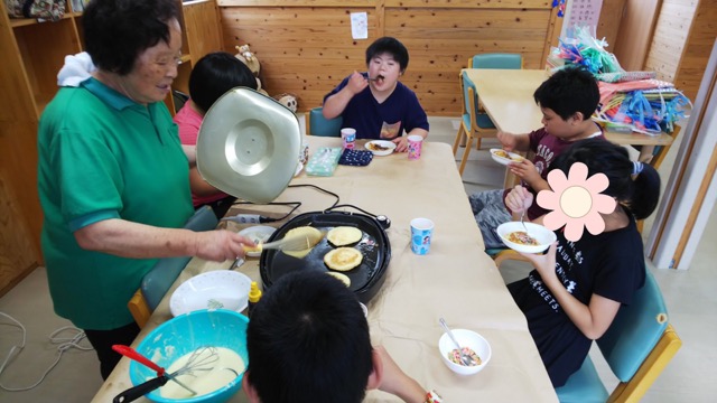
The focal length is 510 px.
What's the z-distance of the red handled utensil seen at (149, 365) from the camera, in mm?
1103 mm
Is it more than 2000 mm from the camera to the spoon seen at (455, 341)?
nope
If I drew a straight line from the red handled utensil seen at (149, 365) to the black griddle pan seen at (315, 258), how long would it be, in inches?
22.7 in
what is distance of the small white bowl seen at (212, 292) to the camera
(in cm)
141.7 cm
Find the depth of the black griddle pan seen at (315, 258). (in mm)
1547 mm
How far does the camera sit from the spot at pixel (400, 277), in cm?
149.1 cm
